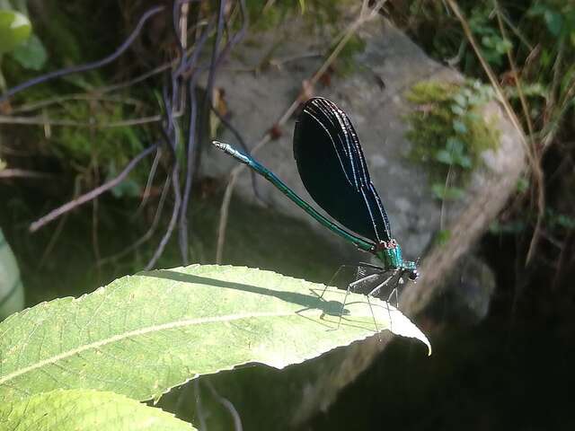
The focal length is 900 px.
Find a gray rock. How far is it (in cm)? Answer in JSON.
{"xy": [385, 176], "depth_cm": 28.5}
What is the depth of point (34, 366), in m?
0.162
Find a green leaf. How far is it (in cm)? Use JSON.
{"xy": [30, 54], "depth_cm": 28.8}
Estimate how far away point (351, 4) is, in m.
0.318
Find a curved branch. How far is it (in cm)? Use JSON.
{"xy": [92, 192], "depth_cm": 28.1}
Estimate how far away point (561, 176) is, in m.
0.343
